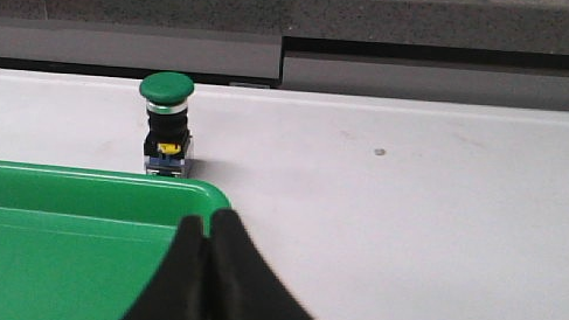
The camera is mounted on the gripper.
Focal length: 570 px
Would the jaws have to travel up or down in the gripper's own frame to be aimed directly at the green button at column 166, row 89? It's down in the gripper's frame.
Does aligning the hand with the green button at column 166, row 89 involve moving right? Nope.
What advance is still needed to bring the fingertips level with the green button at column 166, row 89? Estimated 10.7 inches.
